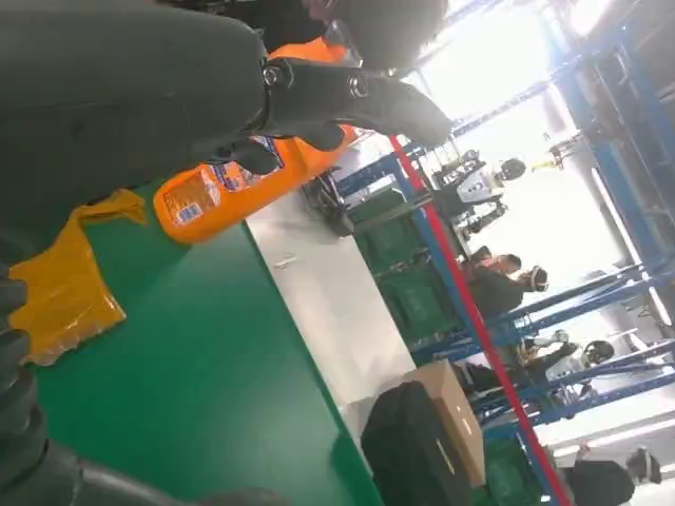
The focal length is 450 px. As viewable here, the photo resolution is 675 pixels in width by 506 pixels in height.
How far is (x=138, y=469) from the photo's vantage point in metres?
0.39

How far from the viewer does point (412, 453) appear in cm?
73.8

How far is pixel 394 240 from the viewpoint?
7.648 ft

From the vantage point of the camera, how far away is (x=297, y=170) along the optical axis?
1.674 ft

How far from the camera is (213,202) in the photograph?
535 mm

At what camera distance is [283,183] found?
0.52 metres

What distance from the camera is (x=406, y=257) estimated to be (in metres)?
2.32
